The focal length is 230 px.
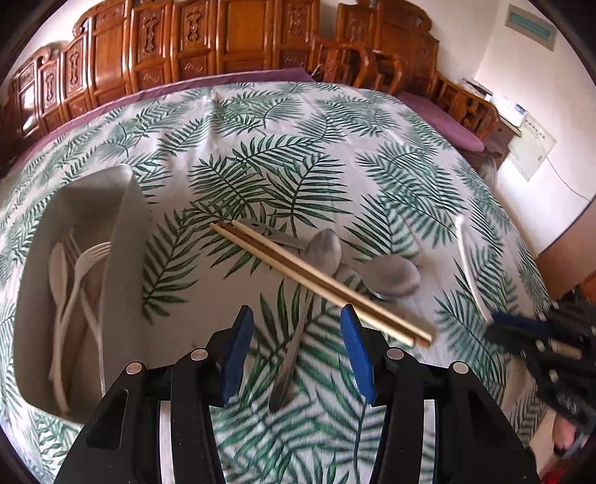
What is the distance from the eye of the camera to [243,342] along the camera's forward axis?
0.315 ft

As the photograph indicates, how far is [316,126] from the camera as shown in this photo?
31.5 cm

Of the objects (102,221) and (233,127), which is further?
(233,127)

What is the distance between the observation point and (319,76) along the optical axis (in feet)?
2.53

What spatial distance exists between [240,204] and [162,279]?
0.10 m

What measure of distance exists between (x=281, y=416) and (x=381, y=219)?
19.8cm

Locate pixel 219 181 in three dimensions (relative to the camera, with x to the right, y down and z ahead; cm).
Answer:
(-8.3, -7.5, 22.3)

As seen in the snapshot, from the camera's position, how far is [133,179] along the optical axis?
0.15 metres

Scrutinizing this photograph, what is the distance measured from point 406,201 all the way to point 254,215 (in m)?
0.17

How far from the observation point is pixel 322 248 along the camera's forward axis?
0.596ft

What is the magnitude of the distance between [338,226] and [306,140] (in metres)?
0.15

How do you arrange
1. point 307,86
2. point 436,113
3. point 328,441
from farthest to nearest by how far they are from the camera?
point 436,113
point 307,86
point 328,441

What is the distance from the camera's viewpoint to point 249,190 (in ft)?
0.73

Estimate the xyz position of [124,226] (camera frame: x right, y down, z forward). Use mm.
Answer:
(-125, -19, 130)

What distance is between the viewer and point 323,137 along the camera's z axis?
0.30 m

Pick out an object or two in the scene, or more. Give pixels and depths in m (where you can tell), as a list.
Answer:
- grey tray [123, 279]: 0.122 m
- white spoon [60, 261]
- white fork [89, 253]
- metal spoon [322, 248]: 0.182 m

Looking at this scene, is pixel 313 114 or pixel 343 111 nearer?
pixel 313 114

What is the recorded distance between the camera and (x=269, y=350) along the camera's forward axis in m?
0.14
